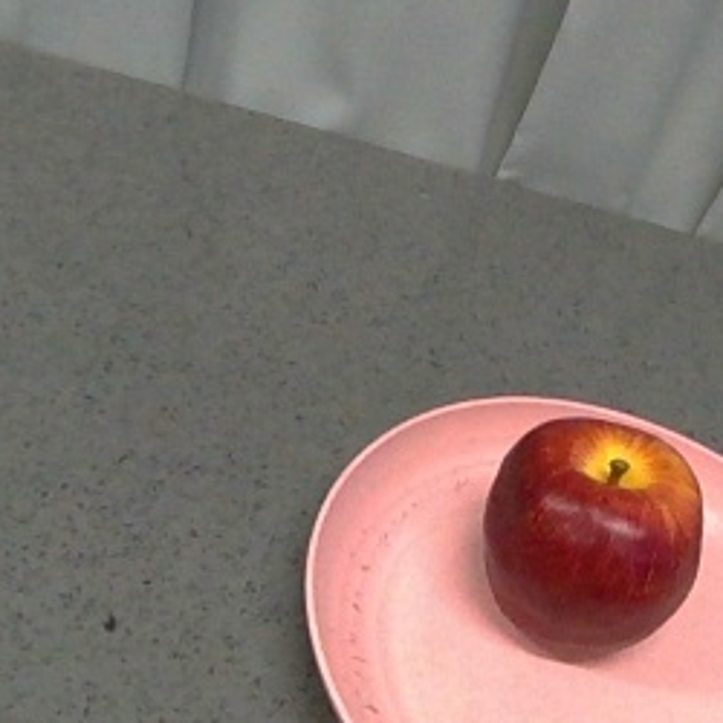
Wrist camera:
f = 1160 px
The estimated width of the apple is 7.2 cm.
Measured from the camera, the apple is 38.2 cm away.
